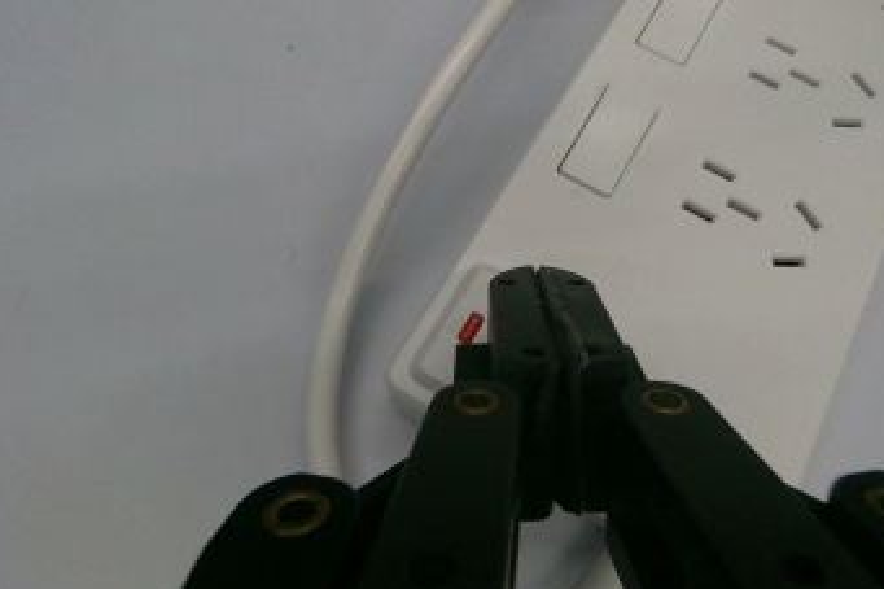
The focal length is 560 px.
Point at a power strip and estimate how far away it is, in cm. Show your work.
Pixel: (727, 260)
Edge pixels: (533, 148), (874, 273)
Size in pixels = sqrt((874 - 533)^2 + (273 - 148)^2) = 363 px
Real size: about 8.5 cm
Depth = focal length * real size / size in pixels = 560 * 8.5 / 363 = 13.1 cm
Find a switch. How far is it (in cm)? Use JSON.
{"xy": [449, 343], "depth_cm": 11.5}
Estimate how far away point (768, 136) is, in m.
0.14
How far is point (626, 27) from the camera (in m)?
0.15
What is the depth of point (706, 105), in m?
0.14
